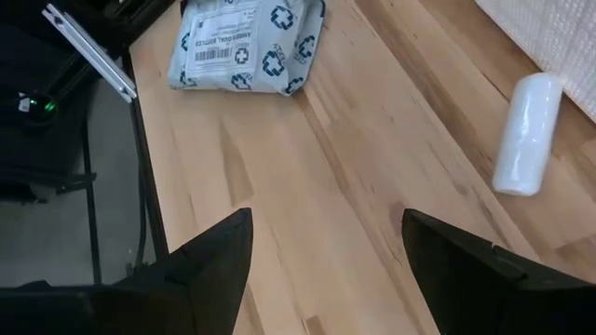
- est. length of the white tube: 81 mm
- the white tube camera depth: 192 mm
